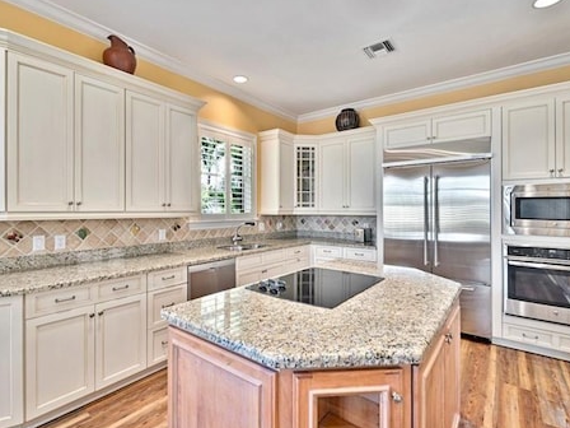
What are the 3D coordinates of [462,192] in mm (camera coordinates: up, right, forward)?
(218, 1770, 3485)

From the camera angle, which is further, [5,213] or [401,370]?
[5,213]

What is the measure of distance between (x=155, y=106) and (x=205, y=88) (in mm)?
1035

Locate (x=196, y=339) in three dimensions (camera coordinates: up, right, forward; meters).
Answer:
(-0.49, -0.35, 1.28)

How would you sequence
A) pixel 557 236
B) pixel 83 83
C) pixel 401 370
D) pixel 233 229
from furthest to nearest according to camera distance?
pixel 233 229 → pixel 557 236 → pixel 83 83 → pixel 401 370

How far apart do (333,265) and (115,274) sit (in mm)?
1570

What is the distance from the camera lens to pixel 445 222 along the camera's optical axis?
3575 mm

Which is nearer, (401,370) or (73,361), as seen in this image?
(401,370)

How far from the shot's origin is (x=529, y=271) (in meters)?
3.24

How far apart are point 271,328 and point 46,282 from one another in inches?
63.5

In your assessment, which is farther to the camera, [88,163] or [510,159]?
[510,159]

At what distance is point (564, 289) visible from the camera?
3102mm

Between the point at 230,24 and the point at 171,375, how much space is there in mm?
2563

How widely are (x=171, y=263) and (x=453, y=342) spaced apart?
206 centimetres

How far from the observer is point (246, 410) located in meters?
1.13

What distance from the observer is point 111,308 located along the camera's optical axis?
7.54 feet

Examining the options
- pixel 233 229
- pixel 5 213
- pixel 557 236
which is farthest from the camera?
pixel 233 229

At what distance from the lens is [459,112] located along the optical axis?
3555mm

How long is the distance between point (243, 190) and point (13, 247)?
2.49m

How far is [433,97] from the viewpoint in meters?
4.20

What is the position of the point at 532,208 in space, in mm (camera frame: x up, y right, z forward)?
(59, 2258, 3232)

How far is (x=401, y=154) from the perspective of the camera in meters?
3.82

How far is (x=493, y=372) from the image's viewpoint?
2.90m
